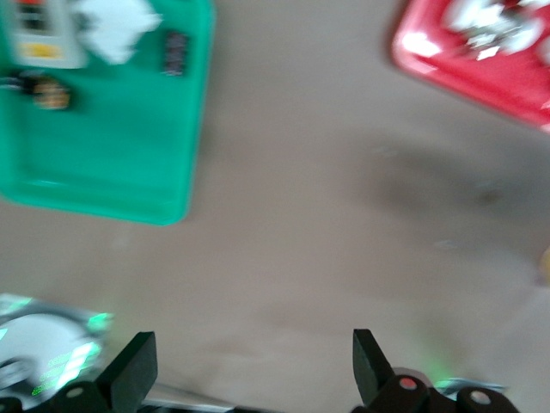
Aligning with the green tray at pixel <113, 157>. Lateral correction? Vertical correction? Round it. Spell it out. left by twenty-three centimetres, up by eleven centimetres
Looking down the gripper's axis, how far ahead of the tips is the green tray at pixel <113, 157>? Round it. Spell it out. thirty-three centimetres
